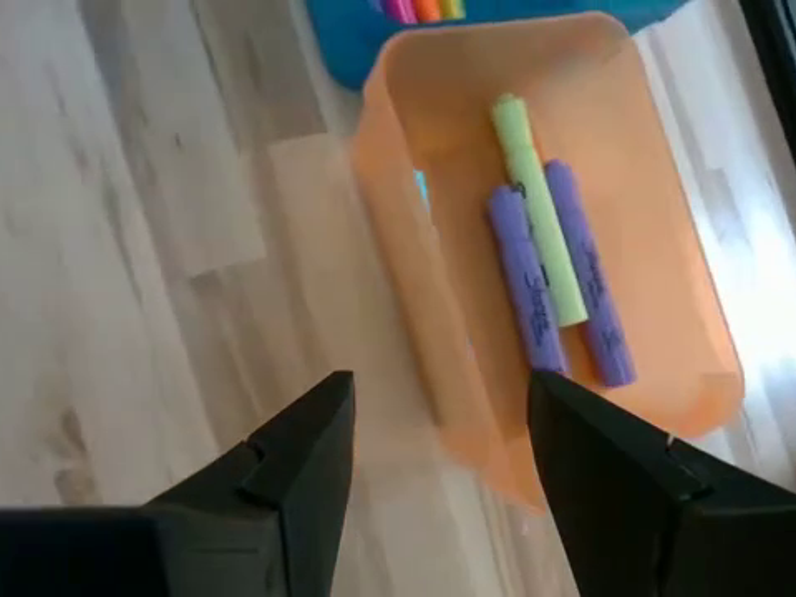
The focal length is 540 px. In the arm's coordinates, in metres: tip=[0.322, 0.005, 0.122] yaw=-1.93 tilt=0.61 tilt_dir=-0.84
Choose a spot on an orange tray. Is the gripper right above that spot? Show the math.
Orange tray: at (420, 315)
Spot straight below the gripper: (326, 388)
Gap right in the image ≈ 0.033 m
Gap up in the image ≈ 0.031 m
Image right, in the arm's axes = (cos(yaw), sin(yaw)) = (cos(-1.93), sin(-1.93)) = (-0.352, -0.936)
Image up, in the arm's axes = (-sin(yaw), cos(yaw)) = (0.936, -0.352)
Move = gap right × image right + gap up × image up = 0.033 × (-0.352, -0.936) + 0.031 × (0.936, -0.352) = (0.017, -0.042) m
Target = tip + move = (0.322, 0.005) + (0.017, -0.042) = (0.339, -0.037) m
Length of the move = √(0.017² + (-0.042)²) = 0.045 m
Lined up (within 0.02 m)? 0.045 ≥ 0.02, so no
